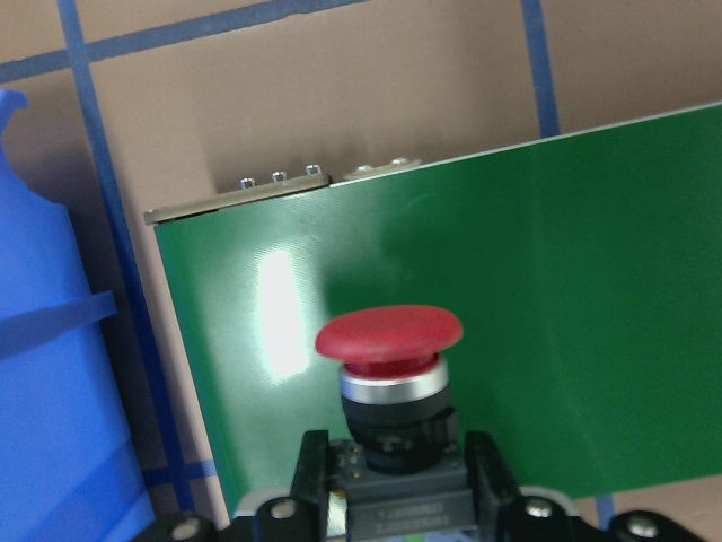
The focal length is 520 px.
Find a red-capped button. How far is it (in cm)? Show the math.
Pixel: (397, 341)
Edge pixels: (316, 348), (460, 336)
Size in the image = sqrt((460 - 316)^2 + (348 - 336)^2) = 144 px
Physical size: about 4.2 cm
Depth = focal length * physical size / size in the image = 520 * 4.2 / 144 = 15.2 cm
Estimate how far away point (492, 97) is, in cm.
27.3
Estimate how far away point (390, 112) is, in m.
0.276
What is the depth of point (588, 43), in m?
0.268
